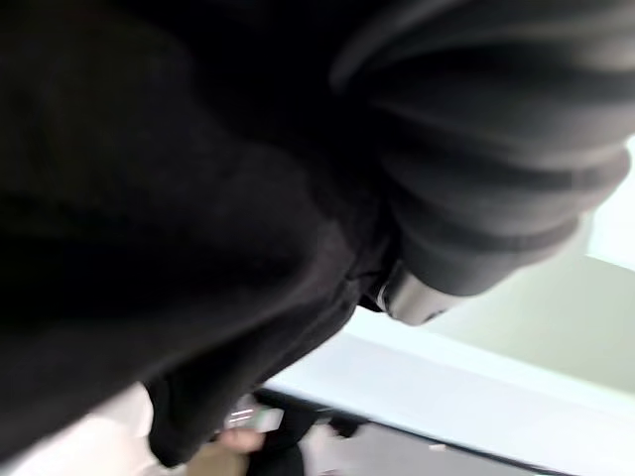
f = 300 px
From where this photo was taken, how far away is point (144, 183)? Tell me briefly. 62 millimeters.
Judging from the image, how far is point (227, 395) from point (272, 361)? Tell me briefly. Just about 16 millimeters.
Is point (190, 122) or point (227, 395) the nearer one? Tell me briefly. Closer: point (190, 122)
Not the pixel distance, the real one: how far is point (294, 301) from point (283, 159)? Tell me briefly. Looks like 39 millimeters.
Could you estimate how far point (283, 159) is from the camera? Tell me briefly. 78 millimeters, roughly.
If I'm looking through this camera, how far away is point (126, 337)? Answer in a sentence. The camera is 60 millimeters from point (126, 337).
What distance is point (272, 361) from the camera at? Answer in a sentence. It's about 93 millimeters away.
